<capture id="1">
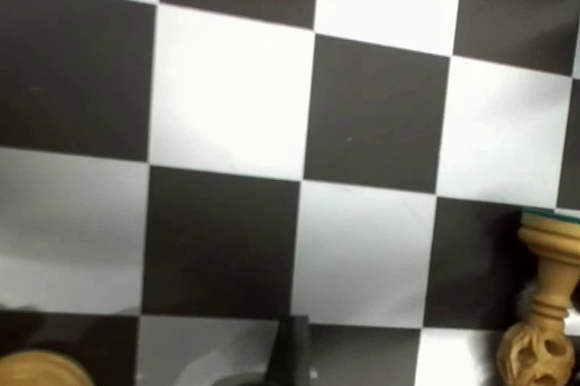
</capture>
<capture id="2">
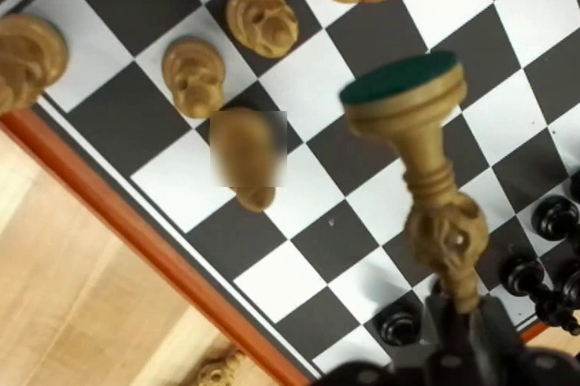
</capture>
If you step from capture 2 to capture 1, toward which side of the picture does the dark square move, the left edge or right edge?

right edge

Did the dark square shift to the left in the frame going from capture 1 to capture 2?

yes

